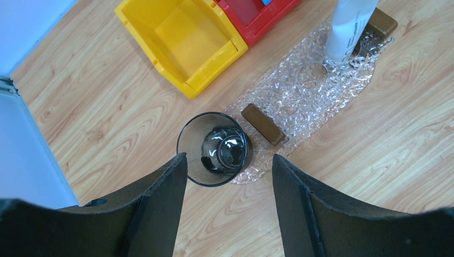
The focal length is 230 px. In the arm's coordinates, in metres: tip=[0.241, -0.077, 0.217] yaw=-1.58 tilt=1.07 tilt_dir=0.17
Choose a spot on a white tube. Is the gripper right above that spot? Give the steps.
White tube: at (356, 20)
Going straight down, the gripper lands at: (271, 162)
Gap right in the picture ~ 0.099 m
Gap up in the picture ~ 0.129 m
Picture right, in the arm's axes = (cos(yaw), sin(yaw)) = (cos(-1.58), sin(-1.58)) = (-0.009, -1.000)
Picture up, in the arm's axes = (-sin(yaw), cos(yaw)) = (1.000, -0.009)
Move = gap right * picture right + gap up * picture up = 0.099 * (-0.009, -1.000) + 0.129 * (1.000, -0.009) = (0.128, -0.100) m
New position = tip + move = (0.241, -0.077) + (0.128, -0.100) = (0.369, -0.177) m
Distance to move = sqrt(0.128**2 + (-0.100)**2) = 0.162 m
Lined up (within 0.02 m)? 0.162 >= 0.02, so no
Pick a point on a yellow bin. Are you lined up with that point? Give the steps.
Yellow bin: at (183, 31)
Going straight down, the gripper lands at: (271, 162)
Gap right in the picture ~ -0.148 m
Gap up in the picture ~ 0.229 m
Picture right, in the arm's axes = (cos(yaw), sin(yaw)) = (cos(-1.58), sin(-1.58)) = (-0.009, -1.000)
Picture up, in the arm's axes = (-sin(yaw), cos(yaw)) = (1.000, -0.009)
Move = gap right * picture right + gap up * picture up = -0.148 * (-0.009, -1.000) + 0.229 * (1.000, -0.009) = (0.230, 0.146) m
New position = tip + move = (0.241, -0.077) + (0.230, 0.146) = (0.471, 0.069) m
Distance to move = sqrt(0.230**2 + 0.146**2) = 0.272 m
Lined up (within 0.02 m)? 0.272 >= 0.02, so no
